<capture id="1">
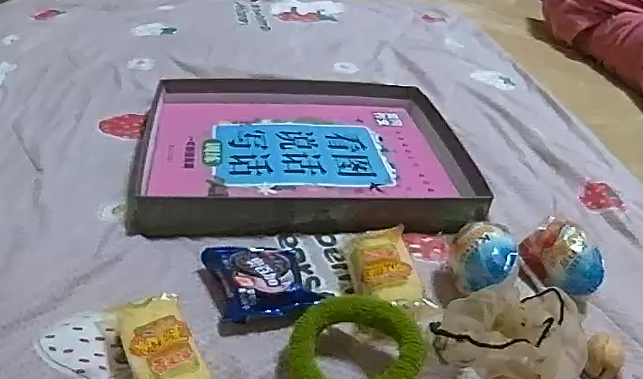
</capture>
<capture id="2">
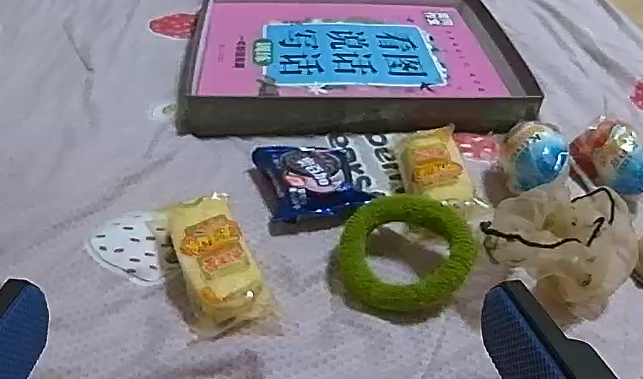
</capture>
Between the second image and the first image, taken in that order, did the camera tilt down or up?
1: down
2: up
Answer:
2
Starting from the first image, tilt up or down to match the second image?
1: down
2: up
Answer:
1
